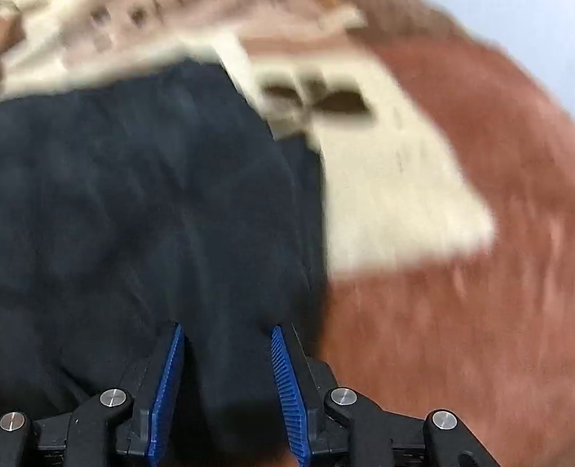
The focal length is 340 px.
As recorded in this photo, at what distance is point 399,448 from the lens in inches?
2.55

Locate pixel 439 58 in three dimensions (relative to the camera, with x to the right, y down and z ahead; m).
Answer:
(0.183, -0.198, 0.327)

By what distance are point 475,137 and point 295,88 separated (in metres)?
0.185

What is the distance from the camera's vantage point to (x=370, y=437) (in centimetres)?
6.3

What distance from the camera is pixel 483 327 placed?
0.180 metres

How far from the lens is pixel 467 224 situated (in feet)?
0.736

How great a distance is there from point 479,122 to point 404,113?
76mm

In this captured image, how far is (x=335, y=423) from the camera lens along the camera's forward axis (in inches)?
2.81

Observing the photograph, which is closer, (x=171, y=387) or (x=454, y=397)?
(x=171, y=387)

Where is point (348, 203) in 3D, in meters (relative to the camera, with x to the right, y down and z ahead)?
(0.045, -0.022, 0.244)

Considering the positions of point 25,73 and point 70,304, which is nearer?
point 70,304

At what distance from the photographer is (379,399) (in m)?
0.160

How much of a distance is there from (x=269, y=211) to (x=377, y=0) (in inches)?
21.08

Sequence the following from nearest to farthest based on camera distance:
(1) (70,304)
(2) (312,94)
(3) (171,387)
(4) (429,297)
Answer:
1. (3) (171,387)
2. (1) (70,304)
3. (4) (429,297)
4. (2) (312,94)

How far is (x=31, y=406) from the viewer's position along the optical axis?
0.093 metres

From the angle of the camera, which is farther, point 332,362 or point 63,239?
point 332,362

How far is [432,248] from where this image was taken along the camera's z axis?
0.219m

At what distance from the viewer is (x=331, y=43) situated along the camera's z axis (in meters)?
0.396

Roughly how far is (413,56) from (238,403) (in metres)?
0.383

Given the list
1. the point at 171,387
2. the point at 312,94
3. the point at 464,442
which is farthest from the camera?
the point at 312,94

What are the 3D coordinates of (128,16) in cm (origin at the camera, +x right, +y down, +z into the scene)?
(-25.9, -39.0, 46.0)

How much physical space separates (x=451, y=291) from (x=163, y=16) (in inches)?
23.01

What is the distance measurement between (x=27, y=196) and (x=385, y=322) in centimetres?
21.3
